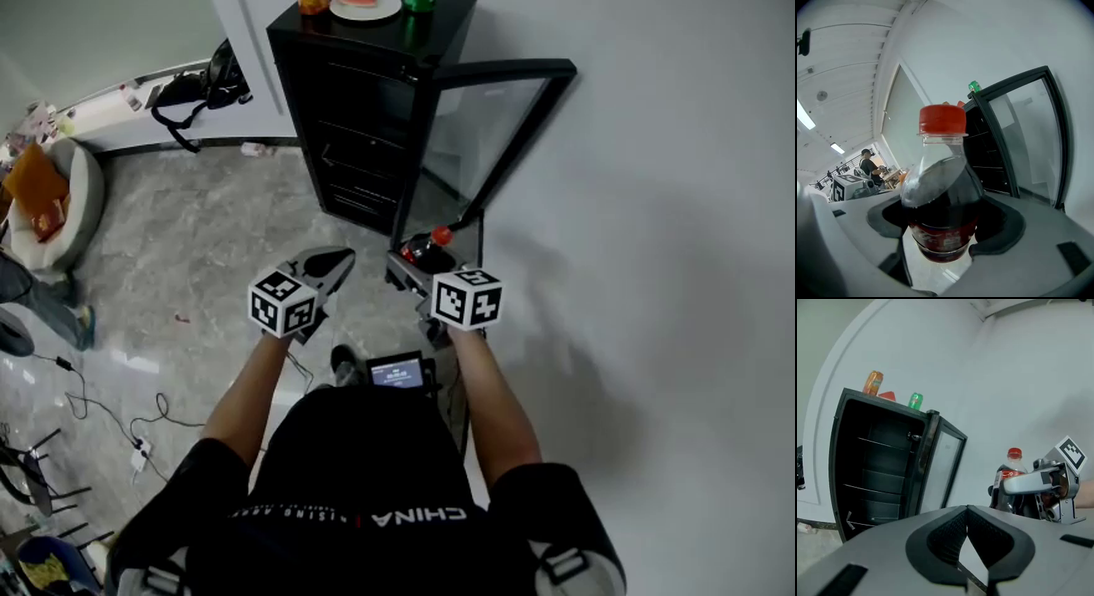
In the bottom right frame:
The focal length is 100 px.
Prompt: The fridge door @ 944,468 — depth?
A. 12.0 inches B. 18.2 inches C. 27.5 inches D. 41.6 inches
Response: C

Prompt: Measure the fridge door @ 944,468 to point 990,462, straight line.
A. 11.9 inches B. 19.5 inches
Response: A

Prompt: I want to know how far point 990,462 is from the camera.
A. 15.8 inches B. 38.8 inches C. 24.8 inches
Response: C

